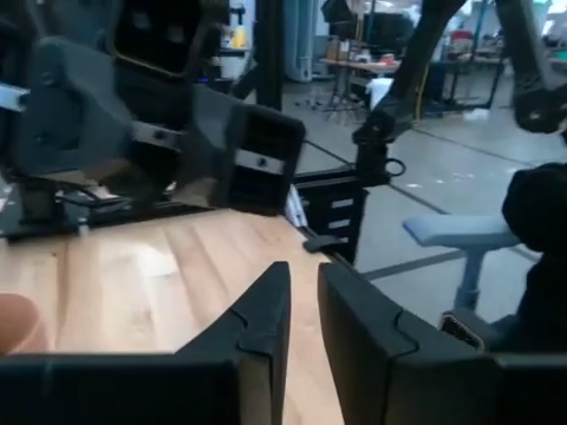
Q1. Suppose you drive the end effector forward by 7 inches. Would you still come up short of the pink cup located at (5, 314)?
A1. No.

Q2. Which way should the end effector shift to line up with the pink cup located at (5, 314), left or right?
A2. Left.

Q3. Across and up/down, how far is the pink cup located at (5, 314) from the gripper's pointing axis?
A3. Left 6.8 inches, down 3.2 inches.

